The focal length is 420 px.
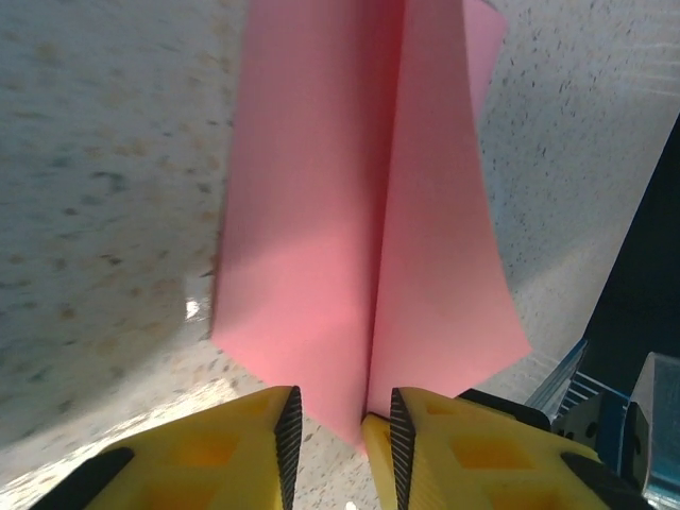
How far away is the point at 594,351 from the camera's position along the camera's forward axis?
65.3 cm

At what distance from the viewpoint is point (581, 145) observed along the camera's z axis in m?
0.26

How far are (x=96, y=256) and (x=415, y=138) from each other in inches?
3.50

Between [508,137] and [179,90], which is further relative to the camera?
[508,137]

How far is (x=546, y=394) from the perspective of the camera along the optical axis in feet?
1.80

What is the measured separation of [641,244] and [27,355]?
0.70 m

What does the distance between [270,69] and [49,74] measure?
0.04 metres

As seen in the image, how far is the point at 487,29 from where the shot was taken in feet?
0.45

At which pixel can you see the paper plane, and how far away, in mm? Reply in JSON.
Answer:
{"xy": [351, 244], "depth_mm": 130}

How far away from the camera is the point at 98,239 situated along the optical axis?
7.6 centimetres

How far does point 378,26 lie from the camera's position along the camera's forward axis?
10.4 centimetres

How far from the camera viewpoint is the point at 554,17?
16.9 centimetres

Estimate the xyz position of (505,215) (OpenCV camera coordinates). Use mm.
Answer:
(85, -20, 211)

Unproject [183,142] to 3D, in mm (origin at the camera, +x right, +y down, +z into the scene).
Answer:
(-31, -22, 80)

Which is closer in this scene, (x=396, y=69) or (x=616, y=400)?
(x=396, y=69)

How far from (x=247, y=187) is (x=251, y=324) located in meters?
0.04

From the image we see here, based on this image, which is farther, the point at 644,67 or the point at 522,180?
the point at 644,67

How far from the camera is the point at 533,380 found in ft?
1.48
